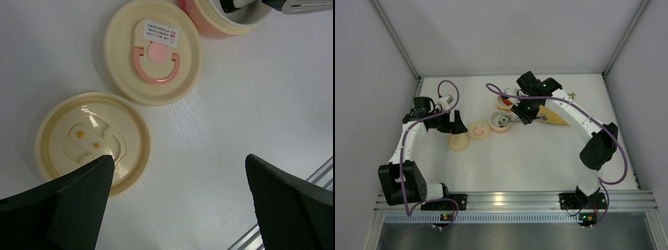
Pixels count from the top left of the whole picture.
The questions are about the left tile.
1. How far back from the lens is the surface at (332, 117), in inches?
I'd estimate 16 in.
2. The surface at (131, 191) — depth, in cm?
28 cm, roughly.
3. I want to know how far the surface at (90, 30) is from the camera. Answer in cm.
That's 24 cm.
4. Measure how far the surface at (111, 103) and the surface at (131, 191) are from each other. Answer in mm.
109 mm or so.
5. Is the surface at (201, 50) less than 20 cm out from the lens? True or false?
false
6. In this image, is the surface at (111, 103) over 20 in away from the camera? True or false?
false
